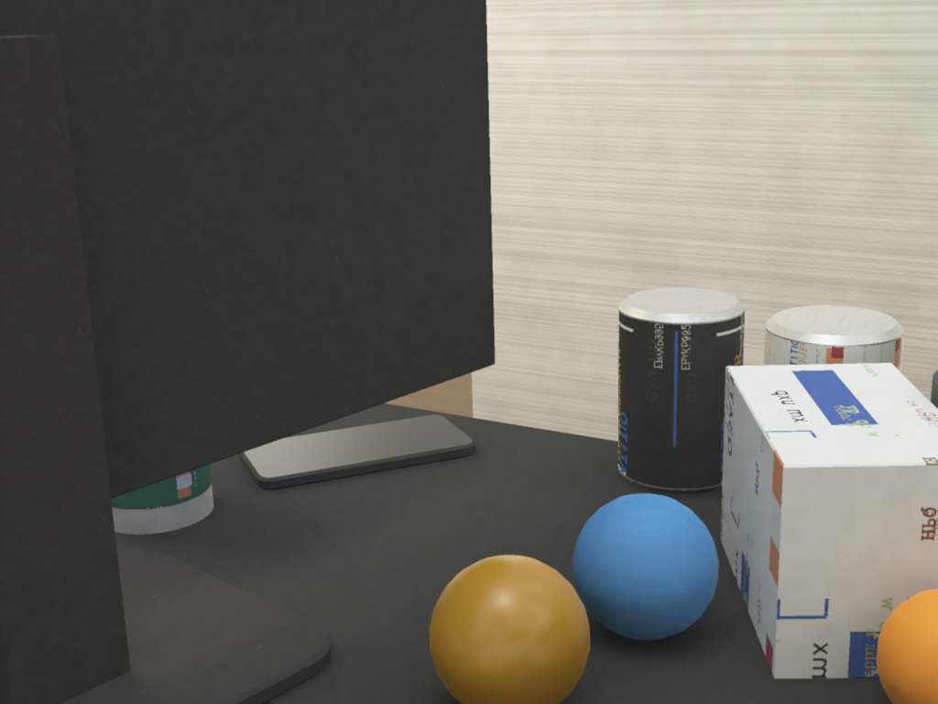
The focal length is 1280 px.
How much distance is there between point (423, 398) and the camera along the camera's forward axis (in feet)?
11.158

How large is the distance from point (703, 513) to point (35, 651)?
0.375 metres

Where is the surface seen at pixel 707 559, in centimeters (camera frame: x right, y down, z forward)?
(10.6, 9.2, 56.9)

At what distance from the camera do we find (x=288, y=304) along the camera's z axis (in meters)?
0.624

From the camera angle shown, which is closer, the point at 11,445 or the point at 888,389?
the point at 11,445

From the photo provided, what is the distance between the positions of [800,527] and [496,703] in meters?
0.146

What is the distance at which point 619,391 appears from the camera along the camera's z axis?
770 millimetres

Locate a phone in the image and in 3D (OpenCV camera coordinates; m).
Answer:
(355, 452), at (-0.072, 0.064, 0.817)

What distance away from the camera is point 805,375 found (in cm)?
64.4

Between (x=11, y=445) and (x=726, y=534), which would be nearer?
(x=11, y=445)

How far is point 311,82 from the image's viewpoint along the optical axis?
0.612 metres

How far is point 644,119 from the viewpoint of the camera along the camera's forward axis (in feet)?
3.696

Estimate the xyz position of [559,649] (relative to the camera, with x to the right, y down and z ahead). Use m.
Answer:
(0.036, 0.117, 0.503)

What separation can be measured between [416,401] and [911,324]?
2378mm

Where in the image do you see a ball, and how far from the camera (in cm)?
(645, 566), 55.7 cm

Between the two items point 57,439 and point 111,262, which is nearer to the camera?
point 57,439

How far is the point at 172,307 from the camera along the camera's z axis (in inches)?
22.60

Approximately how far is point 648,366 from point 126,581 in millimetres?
312

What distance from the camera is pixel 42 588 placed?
518mm
